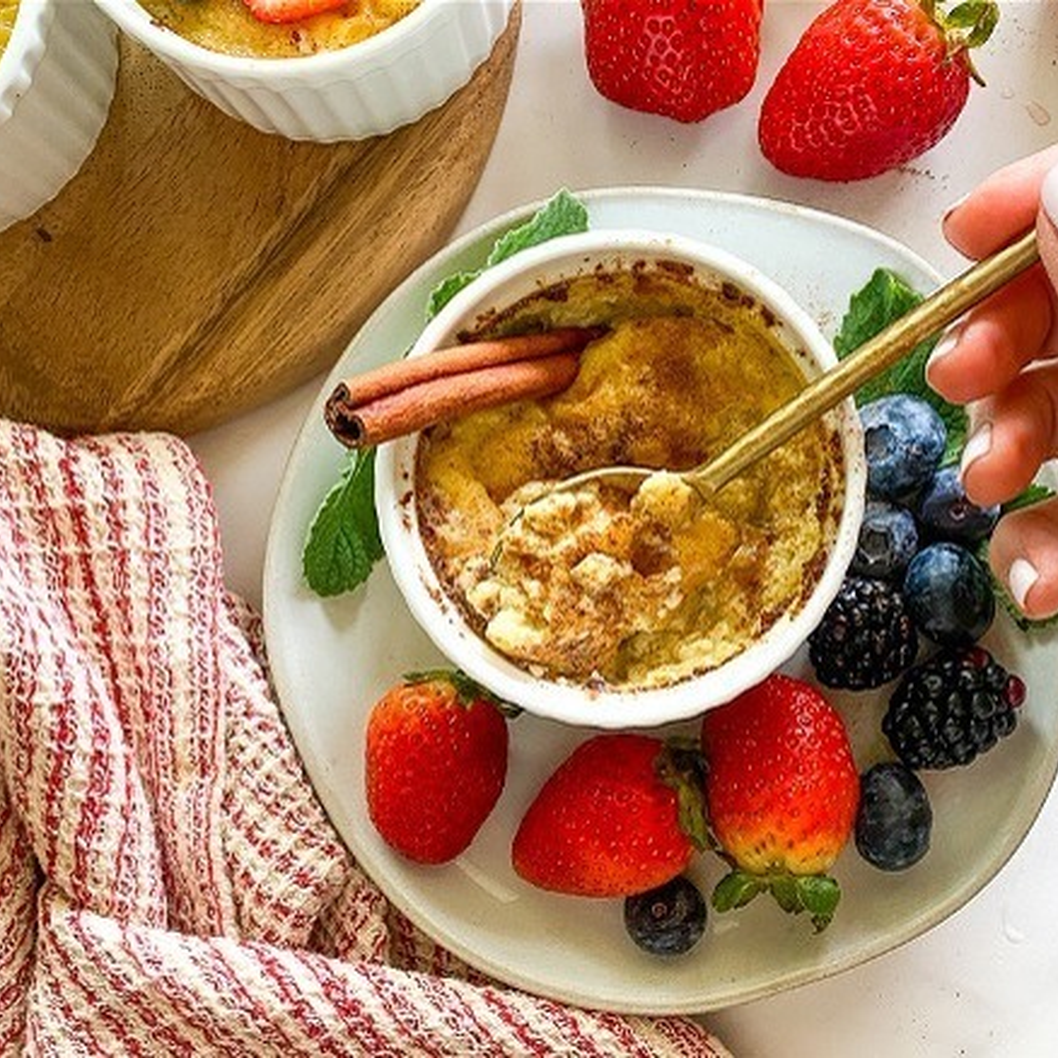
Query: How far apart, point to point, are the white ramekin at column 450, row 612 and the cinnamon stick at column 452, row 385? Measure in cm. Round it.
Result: 4 centimeters.
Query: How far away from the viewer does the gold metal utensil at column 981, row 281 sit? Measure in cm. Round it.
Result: 50 centimeters.
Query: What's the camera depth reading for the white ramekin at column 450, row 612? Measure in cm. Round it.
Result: 54 centimeters.
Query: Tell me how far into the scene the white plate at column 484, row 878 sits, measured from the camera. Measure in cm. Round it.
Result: 56 centimeters.
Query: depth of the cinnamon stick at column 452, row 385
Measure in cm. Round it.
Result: 53 centimeters.
